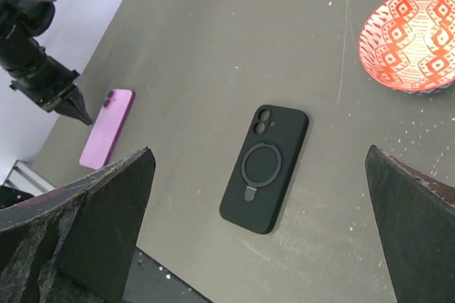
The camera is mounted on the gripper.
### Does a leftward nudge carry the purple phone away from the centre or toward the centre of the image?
away from the centre

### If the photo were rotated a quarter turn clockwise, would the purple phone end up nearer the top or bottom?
top

